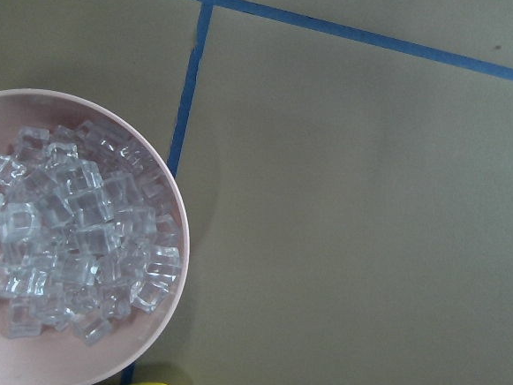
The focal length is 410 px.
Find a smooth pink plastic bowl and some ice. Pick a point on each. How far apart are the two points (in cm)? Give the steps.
Smooth pink plastic bowl: at (51, 362), depth ≈ 30.2 cm
Ice: at (24, 326), depth ≈ 31.4 cm
Difference across the image ≈ 3.6 cm
Depth difference = 31.4 - 30.2 = 1.2 cm
Straight-line distance = √(difference across the image² + depth difference²) = √(3.6² + 1.2²) = 3.8 cm
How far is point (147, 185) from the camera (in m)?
0.305
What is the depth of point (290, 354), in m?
0.378
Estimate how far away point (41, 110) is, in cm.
28.9
